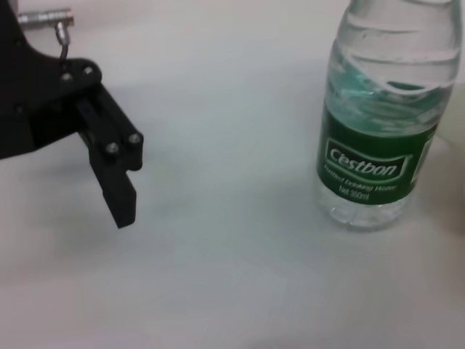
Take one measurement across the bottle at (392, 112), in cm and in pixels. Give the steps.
Real size ≈ 5.5 cm
Edges: (324, 104), (440, 119)
Size in the image = √((440 - 324)² + (119 - 104)²) = 117 px
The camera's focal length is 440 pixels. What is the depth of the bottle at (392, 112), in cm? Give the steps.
Depth = focal length × real size / size in the image = 440 × 5.5 / 117 = 20.7 cm
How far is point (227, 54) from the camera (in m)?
0.411
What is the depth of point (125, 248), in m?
0.270
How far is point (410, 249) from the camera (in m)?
0.262
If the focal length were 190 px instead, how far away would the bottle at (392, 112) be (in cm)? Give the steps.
Depth = focal length × real size / size in the image = 190 × 5.5 / 117 = 8.9 cm
